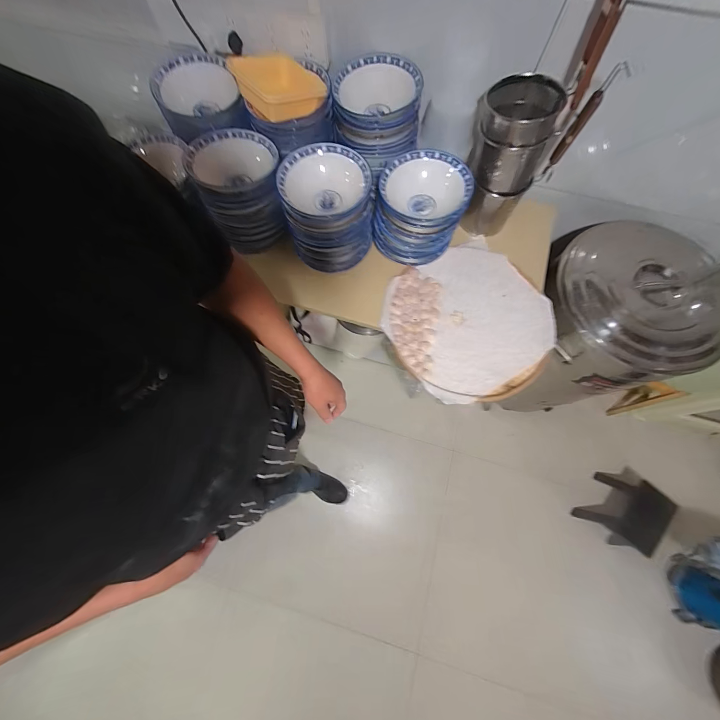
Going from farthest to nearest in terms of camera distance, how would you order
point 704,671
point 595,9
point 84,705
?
point 84,705 > point 704,671 > point 595,9

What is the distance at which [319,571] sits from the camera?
4.457ft

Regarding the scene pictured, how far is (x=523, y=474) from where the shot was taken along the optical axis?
1.368 metres

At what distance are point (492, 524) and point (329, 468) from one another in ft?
2.541

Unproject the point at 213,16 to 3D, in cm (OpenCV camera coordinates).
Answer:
(-30.4, -71.5, 63.9)

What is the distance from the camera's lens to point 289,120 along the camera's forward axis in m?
0.646

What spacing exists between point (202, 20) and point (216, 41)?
41mm

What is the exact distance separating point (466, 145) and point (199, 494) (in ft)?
3.077

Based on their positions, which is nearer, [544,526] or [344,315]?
[344,315]

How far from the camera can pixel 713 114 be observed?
673mm

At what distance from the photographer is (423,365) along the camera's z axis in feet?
2.426

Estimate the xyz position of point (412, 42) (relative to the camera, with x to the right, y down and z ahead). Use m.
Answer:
(0.116, -0.706, 0.684)

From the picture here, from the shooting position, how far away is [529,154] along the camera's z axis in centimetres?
64.2

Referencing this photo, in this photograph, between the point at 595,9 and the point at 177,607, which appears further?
the point at 177,607

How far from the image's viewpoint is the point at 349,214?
59.6 cm

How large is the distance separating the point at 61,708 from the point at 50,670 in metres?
0.158

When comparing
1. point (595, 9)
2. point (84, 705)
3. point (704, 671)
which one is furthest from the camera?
point (84, 705)

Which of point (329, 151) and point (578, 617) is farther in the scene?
point (578, 617)

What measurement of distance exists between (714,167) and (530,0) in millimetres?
602

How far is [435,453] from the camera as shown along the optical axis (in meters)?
1.383

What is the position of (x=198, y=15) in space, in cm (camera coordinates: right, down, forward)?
(-33.8, -72.0, 64.2)

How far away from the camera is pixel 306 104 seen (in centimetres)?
63.5

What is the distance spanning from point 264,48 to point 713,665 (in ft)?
7.466
